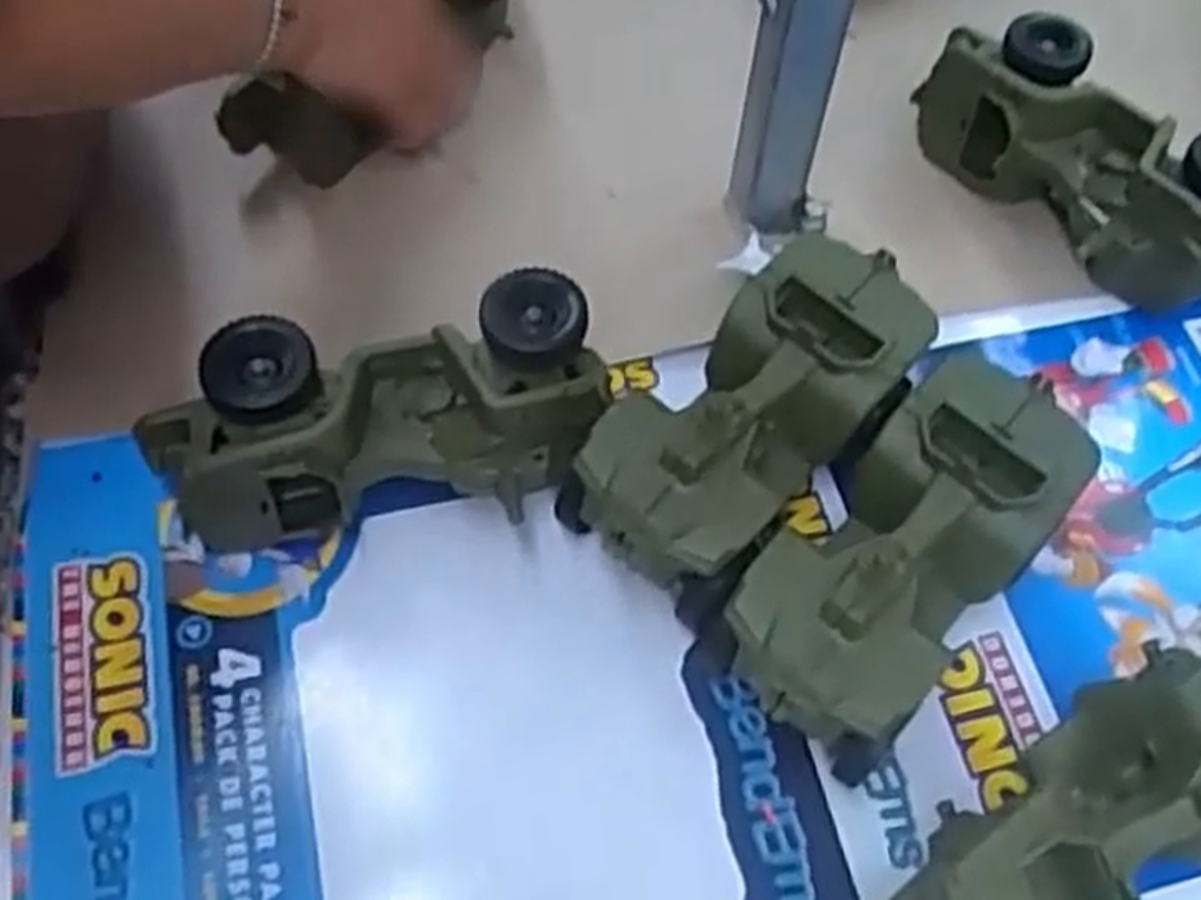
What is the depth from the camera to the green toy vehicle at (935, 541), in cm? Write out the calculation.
Edge pixels: (1034, 376), (772, 718)
Physical size parallel to the image plane ≈ 17.7 cm
Apparent size = √((1034 − 772)² + (718 − 376)²) = 431 px
Focal length ≈ 1290 px
Depth = focal length × physical size ÷ apparent size = 1290 × 17.7 ÷ 431 = 53.0 cm
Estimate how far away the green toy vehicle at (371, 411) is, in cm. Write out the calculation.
Edge pixels: (140, 453), (608, 372)
Physical size parallel to the image plane ≈ 20.1 cm
Apparent size = √((608 − 140)² + (453 − 372)²) = 475 px
Depth = focal length × physical size ÷ apparent size = 1290 × 20.1 ÷ 475 = 54.6 cm
